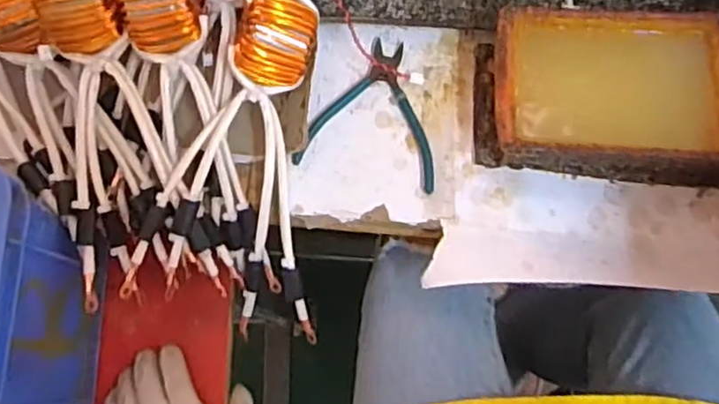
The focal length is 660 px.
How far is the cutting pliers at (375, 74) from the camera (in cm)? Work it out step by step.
Edge pixels: (375, 40), (429, 195)
Real size parallel to the image plane: about 15.2 cm
Apparent size = sqrt((429 - 375)^2 + (195 - 40)^2) = 164 px
Distance = focal length * real size / apparent size = 660 * 15.2 / 164 = 61.2 cm
